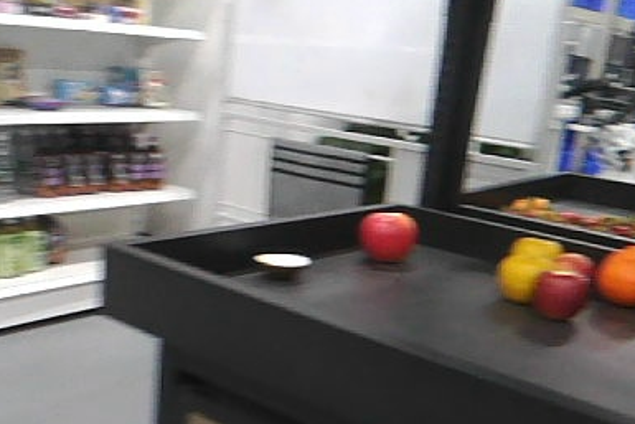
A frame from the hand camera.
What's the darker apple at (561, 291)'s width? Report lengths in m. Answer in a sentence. The estimated width of the darker apple at (561, 291) is 0.07 metres.
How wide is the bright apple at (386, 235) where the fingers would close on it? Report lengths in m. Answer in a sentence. The bright apple at (386, 235) measures 0.10 metres across.
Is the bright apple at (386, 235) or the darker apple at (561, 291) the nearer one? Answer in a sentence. In the depth comparison of the bright apple at (386, 235) and the darker apple at (561, 291), the closer one is the darker apple.
